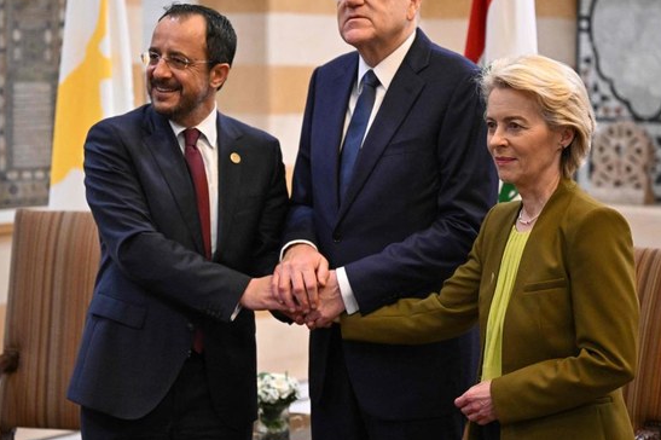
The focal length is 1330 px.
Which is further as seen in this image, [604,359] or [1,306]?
[1,306]

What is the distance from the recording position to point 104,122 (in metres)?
3.60

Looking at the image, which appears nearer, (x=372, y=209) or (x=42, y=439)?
(x=372, y=209)

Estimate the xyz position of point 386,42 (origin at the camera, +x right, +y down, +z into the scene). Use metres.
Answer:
(0.16, -0.49, 3.70)

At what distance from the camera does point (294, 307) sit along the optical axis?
355 centimetres

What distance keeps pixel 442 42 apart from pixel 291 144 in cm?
135

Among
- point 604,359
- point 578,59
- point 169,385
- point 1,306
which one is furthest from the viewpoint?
point 578,59

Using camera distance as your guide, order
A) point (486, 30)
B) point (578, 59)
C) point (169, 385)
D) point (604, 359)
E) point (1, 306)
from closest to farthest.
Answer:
point (604, 359) < point (169, 385) < point (486, 30) < point (1, 306) < point (578, 59)

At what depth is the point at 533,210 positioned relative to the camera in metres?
3.10

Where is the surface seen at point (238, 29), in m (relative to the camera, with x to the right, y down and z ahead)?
(-0.55, -1.14, 7.91)

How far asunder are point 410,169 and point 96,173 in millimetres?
849

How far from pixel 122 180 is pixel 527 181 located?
43.4 inches

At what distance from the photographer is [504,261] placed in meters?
3.12

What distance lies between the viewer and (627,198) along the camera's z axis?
8.76 meters

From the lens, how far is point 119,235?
3453mm

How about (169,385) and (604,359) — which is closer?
(604,359)

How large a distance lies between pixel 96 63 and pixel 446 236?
2.97 m

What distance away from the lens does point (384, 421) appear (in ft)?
11.9

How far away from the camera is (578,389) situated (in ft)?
9.57

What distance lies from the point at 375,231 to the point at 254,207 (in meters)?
0.34

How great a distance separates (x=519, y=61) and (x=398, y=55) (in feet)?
2.40

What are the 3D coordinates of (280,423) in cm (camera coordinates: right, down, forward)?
(-18, 76, 494)

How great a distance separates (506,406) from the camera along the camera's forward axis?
3008 millimetres
